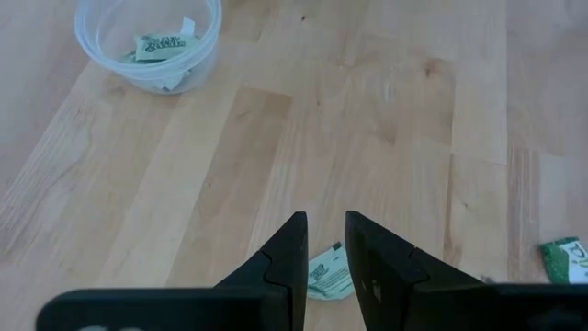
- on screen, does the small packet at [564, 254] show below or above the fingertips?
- below
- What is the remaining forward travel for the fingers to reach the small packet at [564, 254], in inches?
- 3.0 inches
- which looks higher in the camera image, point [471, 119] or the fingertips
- point [471, 119]
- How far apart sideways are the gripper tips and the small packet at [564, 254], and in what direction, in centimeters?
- right 17.6 centimeters
